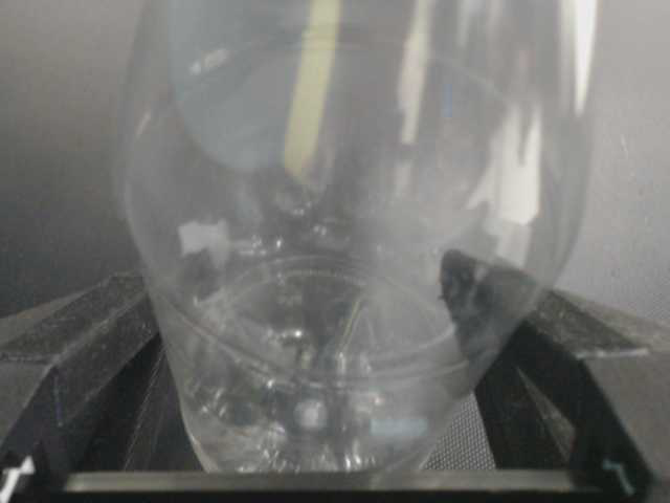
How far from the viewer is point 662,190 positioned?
231 millimetres
